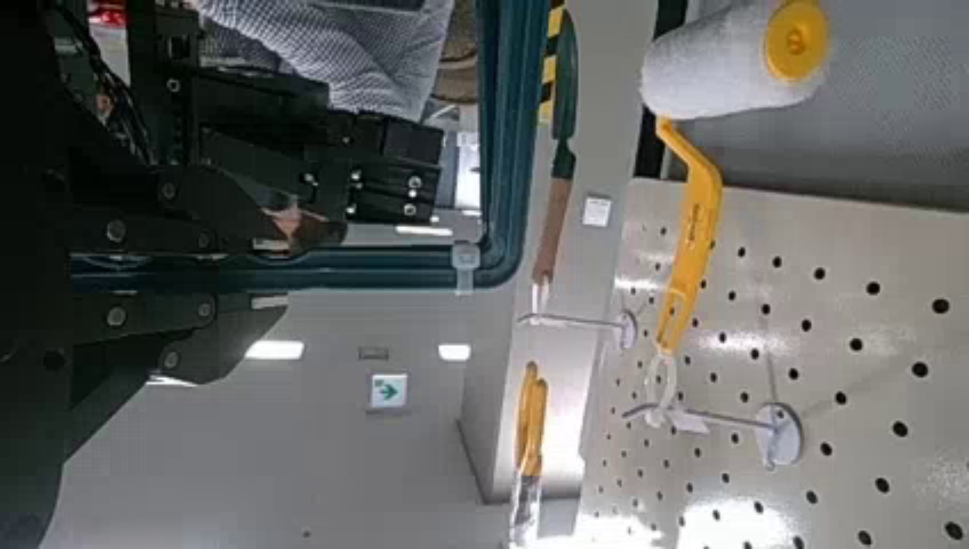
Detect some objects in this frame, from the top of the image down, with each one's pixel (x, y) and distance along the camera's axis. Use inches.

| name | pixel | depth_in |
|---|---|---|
| gray woven fabric | [890, 120] | 10.2 |
| yellow handled tool | [702, 204] | 9.1 |
| white pegboard | [853, 316] | 9.6 |
| ceiling light | [284, 351] | 137.8 |
| ceiling light | [446, 351] | 142.0 |
| green exit sign | [387, 390] | 130.5 |
| yellow handled tool | [531, 419] | 16.6 |
| metal pegboard hook | [778, 428] | 11.0 |

